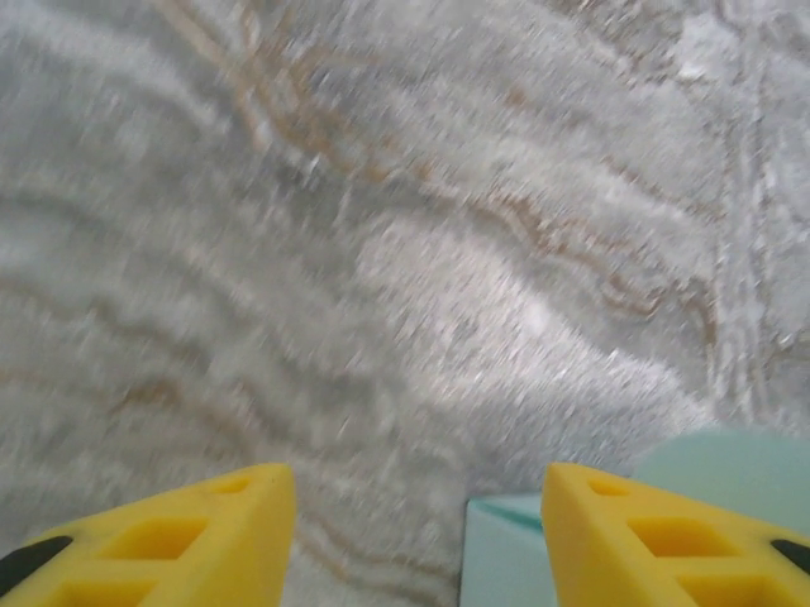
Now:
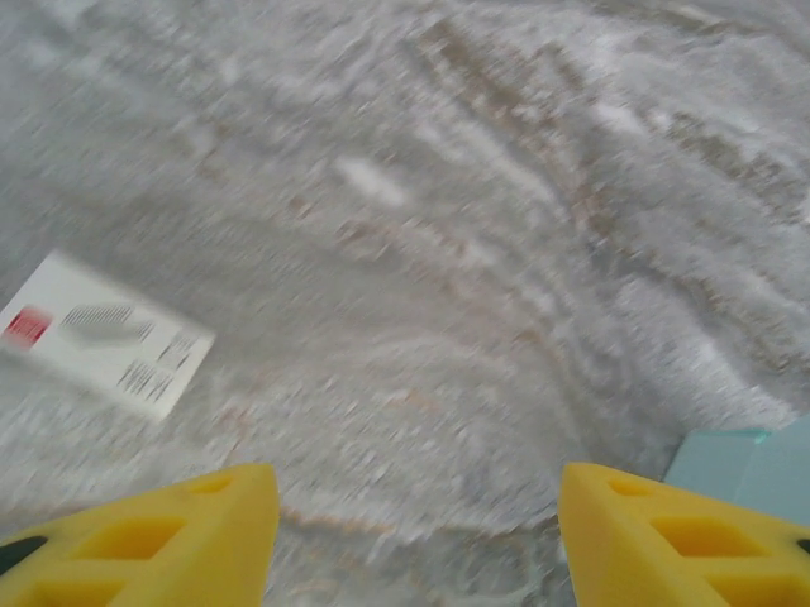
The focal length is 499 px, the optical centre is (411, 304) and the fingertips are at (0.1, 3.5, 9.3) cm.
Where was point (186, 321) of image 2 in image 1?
out of view
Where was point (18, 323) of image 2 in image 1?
out of view
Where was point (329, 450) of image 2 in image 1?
out of view
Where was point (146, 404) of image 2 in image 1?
out of view
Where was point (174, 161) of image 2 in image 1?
out of view
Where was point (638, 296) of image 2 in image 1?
[402, 252]
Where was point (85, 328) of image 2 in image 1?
out of view
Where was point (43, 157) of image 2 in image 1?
out of view
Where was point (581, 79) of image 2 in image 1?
out of view
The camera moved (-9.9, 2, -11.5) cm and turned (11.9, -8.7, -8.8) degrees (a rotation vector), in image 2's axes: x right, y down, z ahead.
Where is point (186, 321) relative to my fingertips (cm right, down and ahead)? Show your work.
Match in image 1: out of view, so can't triangulate
Depth ≈ 17.6 cm
Right of the camera = (x − centre x) × depth / focal length = (186 − 411) × 17.6 / 499 = -7.9 cm
Down from the camera = (y − centre y) × depth / focal length = (321 − 304) × 17.6 / 499 = 0.6 cm
From the fingertips = (right, down, depth) − fingertips = (-7.9, 0.6, 17.6) − (0.1, 3.5, 9.3) = (-8.0, -2.9, 8.3) cm
Between the fingers? no
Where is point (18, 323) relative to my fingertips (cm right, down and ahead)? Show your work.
Match in image 1: out of view, so can't triangulate
Depth ≈ 14.5 cm
Right of the camera ≈ -11.6 cm
Down from the camera ≈ 0.6 cm
From the fingertips = (right, down, depth) − fingertips = (-11.6, 0.6, 14.5) − (0.1, 3.5, 9.3) = (-11.7, -2.9, 5.2) cm
Between the fingers? no
